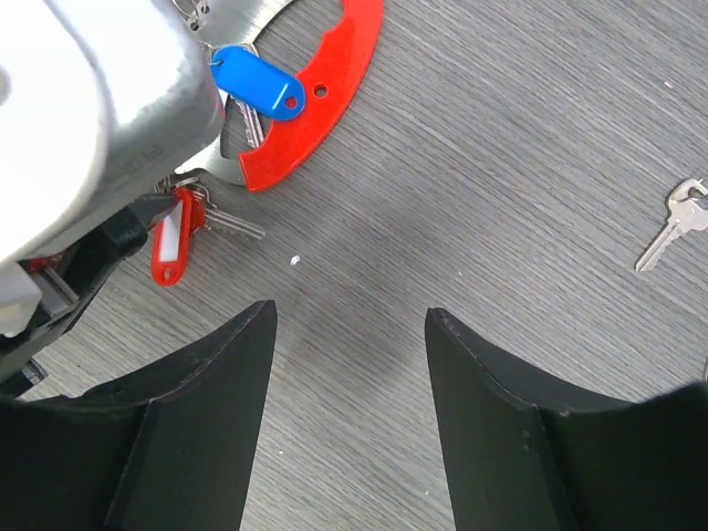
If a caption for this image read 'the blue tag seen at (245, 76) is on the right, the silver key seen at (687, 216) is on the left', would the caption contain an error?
yes
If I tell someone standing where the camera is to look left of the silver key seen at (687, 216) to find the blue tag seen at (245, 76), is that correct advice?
yes
